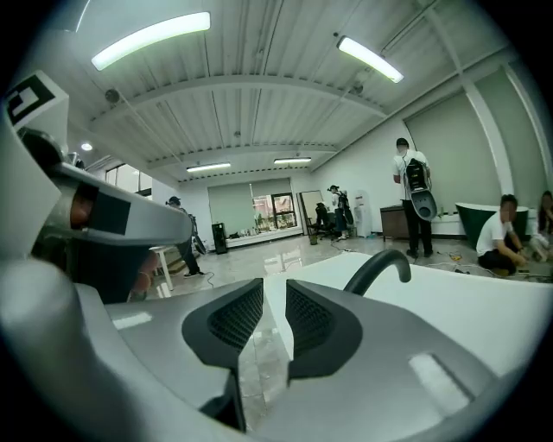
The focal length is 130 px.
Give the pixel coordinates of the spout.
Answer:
(380, 264)

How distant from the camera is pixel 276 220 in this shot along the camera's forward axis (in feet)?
14.464

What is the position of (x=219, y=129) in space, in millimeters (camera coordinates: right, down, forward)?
(-1033, -1713, 2080)

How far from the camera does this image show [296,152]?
341.6 cm

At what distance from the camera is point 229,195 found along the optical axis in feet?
13.877

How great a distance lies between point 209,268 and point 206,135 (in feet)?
9.199

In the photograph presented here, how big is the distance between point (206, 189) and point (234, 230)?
5.661 feet

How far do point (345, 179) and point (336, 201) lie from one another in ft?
3.062

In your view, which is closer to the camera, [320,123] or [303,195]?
[320,123]

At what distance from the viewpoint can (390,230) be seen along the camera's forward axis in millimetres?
2087

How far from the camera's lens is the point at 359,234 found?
3059mm

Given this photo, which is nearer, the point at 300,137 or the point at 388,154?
the point at 388,154

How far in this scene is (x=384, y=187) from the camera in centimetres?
239.6

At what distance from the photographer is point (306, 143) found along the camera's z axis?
3.138 metres

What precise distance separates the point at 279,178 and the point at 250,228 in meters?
2.027

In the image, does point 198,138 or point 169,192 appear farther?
point 169,192

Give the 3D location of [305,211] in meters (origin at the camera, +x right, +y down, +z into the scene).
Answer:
(1.059, -0.244, 4.358)

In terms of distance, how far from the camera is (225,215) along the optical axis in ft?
13.816
